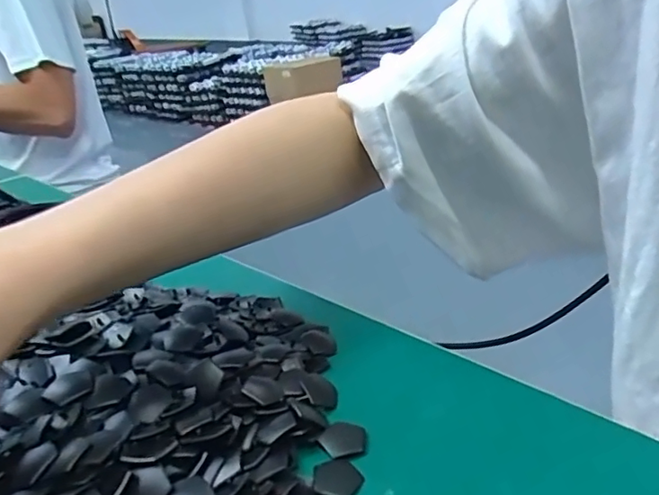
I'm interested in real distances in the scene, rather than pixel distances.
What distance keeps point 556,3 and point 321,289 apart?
0.280 m

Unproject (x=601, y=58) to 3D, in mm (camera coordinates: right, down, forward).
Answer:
(113, -79, 225)

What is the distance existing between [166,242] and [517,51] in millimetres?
183

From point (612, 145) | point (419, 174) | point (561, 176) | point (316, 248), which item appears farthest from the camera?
point (316, 248)

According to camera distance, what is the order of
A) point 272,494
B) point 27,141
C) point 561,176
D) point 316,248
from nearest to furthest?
point 272,494, point 561,176, point 316,248, point 27,141

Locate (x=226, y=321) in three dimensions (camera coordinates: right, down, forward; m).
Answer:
(-0.055, 0.041, 0.319)

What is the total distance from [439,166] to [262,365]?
0.137 m

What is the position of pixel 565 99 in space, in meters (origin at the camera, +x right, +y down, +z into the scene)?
(0.108, -0.067, 0.247)

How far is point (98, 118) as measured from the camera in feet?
4.170

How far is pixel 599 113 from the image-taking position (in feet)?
0.770

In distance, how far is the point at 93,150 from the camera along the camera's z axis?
129.7cm

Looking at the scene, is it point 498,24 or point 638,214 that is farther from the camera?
point 498,24

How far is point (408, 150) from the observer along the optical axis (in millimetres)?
301

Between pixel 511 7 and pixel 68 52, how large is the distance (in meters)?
1.095

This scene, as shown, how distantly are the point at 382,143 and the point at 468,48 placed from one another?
6.9 cm

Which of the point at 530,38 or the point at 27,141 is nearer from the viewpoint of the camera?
the point at 530,38

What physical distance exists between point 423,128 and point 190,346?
16.2 centimetres

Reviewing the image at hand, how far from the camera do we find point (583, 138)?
251 millimetres

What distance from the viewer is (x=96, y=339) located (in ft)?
0.948

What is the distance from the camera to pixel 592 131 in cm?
24.1

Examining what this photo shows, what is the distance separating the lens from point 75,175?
4.166 feet

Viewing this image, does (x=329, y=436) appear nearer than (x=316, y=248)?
Yes

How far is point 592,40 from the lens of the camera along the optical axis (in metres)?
0.224
